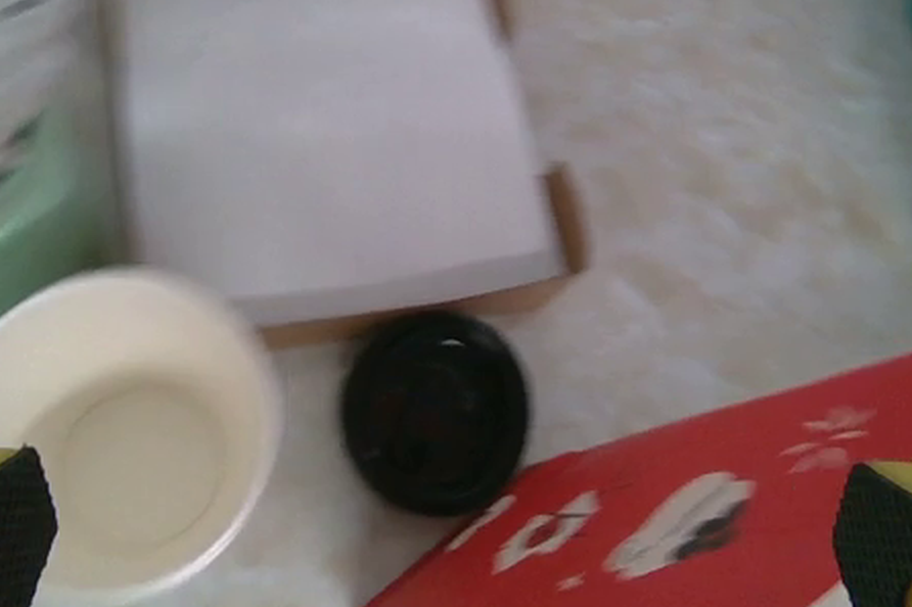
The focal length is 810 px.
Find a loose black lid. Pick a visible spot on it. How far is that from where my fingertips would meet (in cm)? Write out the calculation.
Where the fingertips would meet: at (445, 496), depth ≈ 9.4 cm
Loose black lid: at (434, 409), depth ≈ 37.7 cm
Ahead = object depth − fingertip depth = 37.7 − 9.4 = 28.3 cm
Right of the fingertips ≈ -0.3 cm
Down from the fingertips ≈ 6.3 cm
Total distance = √(ahead² + right² + down²) = √(28.3² + (-0.3)² + 6.3²) = 29.0 cm
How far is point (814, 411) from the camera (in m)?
0.20
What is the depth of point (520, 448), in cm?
37.4
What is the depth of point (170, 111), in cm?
38.8
